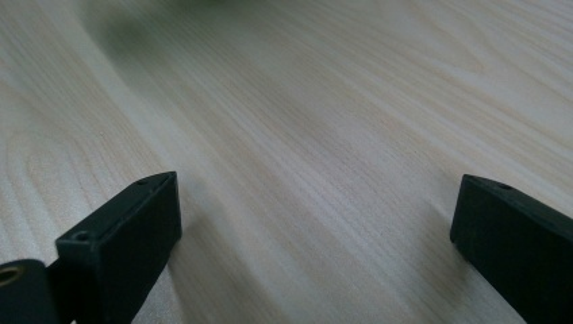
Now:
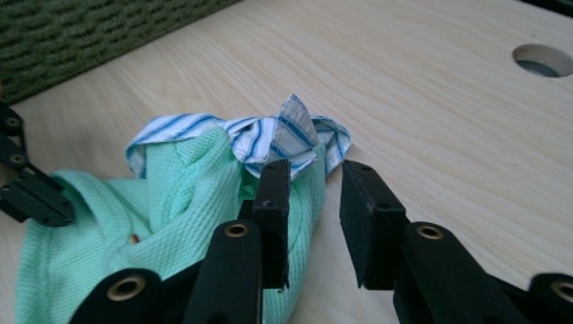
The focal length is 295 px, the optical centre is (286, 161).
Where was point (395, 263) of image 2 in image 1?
on the gripper
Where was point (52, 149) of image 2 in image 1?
out of view
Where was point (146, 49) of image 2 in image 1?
out of view
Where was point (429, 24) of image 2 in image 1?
out of view
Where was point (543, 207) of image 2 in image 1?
out of view
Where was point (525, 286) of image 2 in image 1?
out of view
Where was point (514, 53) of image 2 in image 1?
out of view
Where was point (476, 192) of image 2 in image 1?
out of view
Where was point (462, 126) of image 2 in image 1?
out of view
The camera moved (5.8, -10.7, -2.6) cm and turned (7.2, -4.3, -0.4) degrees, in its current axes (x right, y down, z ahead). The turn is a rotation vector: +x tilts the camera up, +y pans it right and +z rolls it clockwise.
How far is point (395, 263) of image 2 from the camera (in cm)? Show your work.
In image 1: it moves with the camera, so can't triangulate
Depth by eye ≈ 7.4 cm
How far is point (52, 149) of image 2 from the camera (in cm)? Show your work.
In image 1: out of view, so can't triangulate
Depth by eye ≈ 24.0 cm
